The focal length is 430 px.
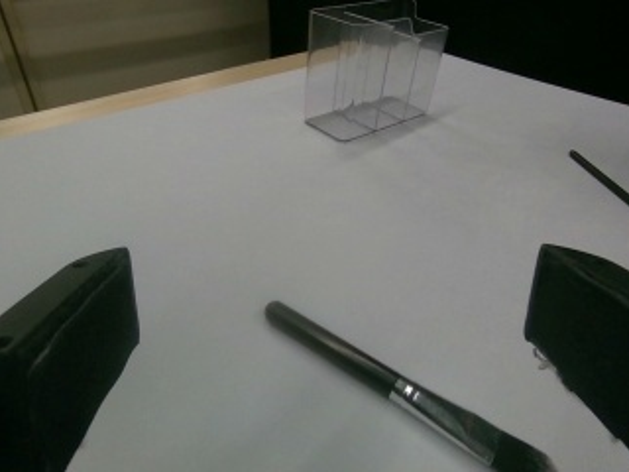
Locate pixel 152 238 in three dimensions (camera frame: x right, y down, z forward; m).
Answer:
(-0.104, 0.002, 0.267)

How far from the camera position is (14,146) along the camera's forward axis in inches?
13.43

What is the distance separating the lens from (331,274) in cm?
25.6

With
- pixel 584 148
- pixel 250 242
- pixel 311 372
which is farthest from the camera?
pixel 584 148

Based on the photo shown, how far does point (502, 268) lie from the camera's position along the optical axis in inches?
10.79

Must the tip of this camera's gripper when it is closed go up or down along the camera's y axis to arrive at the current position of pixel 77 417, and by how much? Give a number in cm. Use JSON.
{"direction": "down", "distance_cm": 2.2}

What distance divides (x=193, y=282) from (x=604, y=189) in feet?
1.09

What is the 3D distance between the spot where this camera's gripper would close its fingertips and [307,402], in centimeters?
10.3

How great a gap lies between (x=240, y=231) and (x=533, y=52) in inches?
36.42

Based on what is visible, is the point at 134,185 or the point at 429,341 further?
the point at 134,185

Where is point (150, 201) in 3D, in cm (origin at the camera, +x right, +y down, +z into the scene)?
(-11.7, -2.5, 29.8)

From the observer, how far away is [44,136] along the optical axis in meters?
0.36

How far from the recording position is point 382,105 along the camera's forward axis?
39.7cm

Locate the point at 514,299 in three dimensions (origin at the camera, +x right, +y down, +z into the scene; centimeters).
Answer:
(11.5, 3.7, 25.3)

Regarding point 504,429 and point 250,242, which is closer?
point 504,429

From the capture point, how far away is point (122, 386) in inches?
7.39

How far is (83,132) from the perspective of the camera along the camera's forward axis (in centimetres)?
36.9

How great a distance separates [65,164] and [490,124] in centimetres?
39.9

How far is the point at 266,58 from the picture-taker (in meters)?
1.87

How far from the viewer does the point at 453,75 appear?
55.9 centimetres

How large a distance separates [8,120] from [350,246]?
1.285 feet

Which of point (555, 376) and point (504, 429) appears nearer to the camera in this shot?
point (504, 429)

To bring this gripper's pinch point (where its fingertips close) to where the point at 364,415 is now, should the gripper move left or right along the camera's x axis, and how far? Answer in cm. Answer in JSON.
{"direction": "right", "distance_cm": 1.9}

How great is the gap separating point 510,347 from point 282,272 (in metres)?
0.13

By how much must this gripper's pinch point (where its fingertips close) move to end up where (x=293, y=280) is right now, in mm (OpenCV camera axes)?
(-15, 18, 136)

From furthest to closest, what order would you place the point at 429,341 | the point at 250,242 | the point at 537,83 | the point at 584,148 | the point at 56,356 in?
the point at 537,83
the point at 584,148
the point at 250,242
the point at 429,341
the point at 56,356

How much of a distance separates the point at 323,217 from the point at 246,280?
8.0 centimetres
